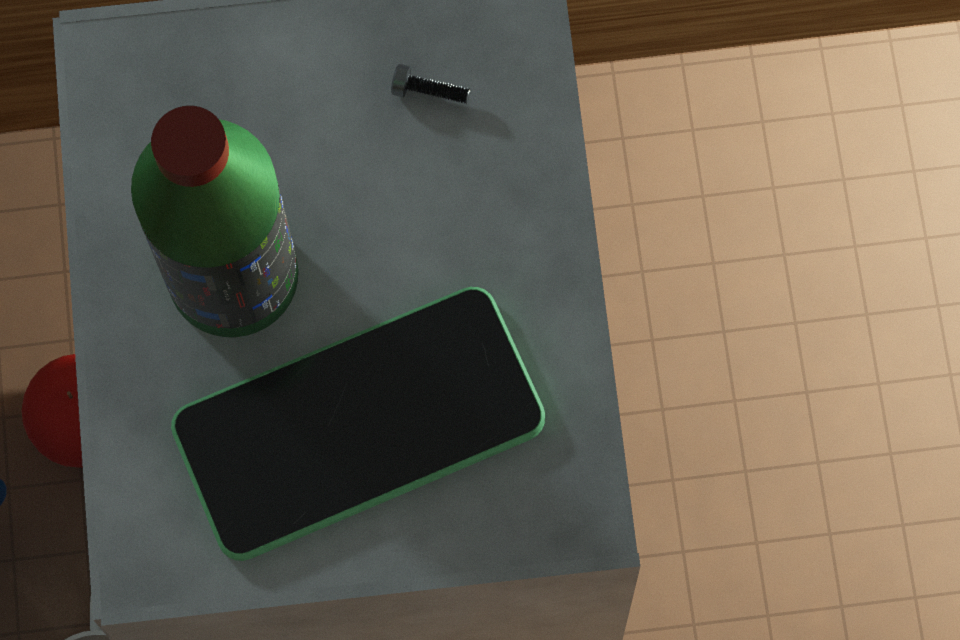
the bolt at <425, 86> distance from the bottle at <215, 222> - 0.19 metres
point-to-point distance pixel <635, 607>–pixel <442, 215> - 0.61 metres
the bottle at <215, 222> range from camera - 1.08 metres
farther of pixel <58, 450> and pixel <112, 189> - Pixel <58, 450>
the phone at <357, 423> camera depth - 1.18 metres
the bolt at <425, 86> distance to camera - 1.23 metres
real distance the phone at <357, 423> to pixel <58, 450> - 0.61 metres
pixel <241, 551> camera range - 1.17 metres
